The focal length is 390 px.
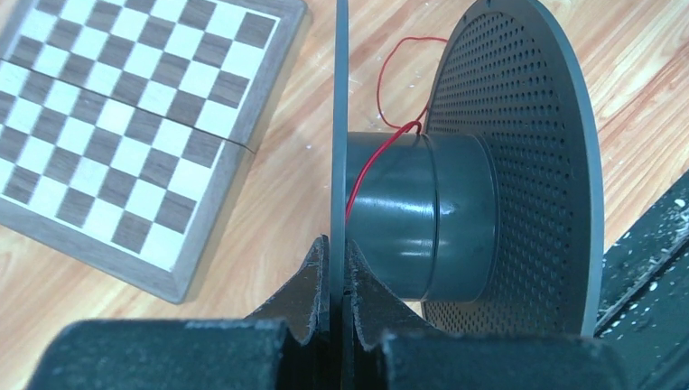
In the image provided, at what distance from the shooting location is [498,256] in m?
0.148

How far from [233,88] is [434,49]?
0.184 m

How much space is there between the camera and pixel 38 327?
352 mm

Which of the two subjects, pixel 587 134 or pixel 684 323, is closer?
pixel 587 134

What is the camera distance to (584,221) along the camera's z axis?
0.099m

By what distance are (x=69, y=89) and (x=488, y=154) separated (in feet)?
1.263

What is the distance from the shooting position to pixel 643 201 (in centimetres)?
31.2

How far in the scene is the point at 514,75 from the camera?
14.0 cm

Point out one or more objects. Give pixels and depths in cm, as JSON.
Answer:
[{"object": "round core", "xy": [421, 217], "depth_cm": 15.2}]

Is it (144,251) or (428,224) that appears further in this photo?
(144,251)

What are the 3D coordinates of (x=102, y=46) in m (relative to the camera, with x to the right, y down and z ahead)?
(-0.230, -0.141, 0.366)

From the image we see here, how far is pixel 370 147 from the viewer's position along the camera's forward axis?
0.162 meters

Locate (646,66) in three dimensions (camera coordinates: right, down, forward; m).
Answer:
(0.255, -0.109, 0.330)

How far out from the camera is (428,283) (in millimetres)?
161

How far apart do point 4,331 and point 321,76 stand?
0.379m

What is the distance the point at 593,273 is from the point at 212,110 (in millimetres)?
316

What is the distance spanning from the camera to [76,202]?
34.2cm

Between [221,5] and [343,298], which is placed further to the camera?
[221,5]
